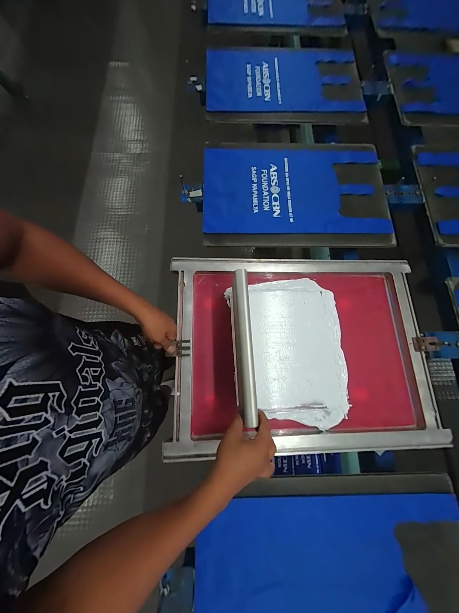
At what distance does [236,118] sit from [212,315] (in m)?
0.739

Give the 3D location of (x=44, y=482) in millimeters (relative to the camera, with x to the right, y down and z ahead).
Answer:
(-169, 160, 188)

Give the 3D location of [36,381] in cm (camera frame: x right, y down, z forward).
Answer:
(-18.4, 7.2, 19.7)

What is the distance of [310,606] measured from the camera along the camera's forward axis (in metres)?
0.423

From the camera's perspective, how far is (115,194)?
166.6 cm

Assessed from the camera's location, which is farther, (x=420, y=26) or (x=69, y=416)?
(x=420, y=26)

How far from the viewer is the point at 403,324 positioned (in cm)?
56.9

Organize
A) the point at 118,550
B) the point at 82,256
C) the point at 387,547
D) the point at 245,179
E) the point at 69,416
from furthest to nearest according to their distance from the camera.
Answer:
the point at 245,179 > the point at 387,547 > the point at 82,256 > the point at 118,550 > the point at 69,416

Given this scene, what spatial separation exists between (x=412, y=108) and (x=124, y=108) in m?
2.145

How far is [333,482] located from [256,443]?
0.300 meters

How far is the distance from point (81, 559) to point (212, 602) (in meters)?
0.360

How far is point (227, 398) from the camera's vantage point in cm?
54.1

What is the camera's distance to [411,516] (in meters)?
0.474

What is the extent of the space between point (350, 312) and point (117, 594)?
0.663 m

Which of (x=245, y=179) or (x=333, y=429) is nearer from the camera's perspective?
(x=333, y=429)

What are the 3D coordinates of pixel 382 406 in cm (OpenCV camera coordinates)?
(38.4, 25.1, 52.3)

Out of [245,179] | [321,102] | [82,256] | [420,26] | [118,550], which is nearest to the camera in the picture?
[118,550]

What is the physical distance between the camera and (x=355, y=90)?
0.821 metres

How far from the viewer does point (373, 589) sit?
44.9 cm

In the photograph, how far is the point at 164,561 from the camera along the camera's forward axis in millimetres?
263

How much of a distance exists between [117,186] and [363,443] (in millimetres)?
2111

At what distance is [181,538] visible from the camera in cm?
28.0

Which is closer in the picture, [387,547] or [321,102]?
[387,547]
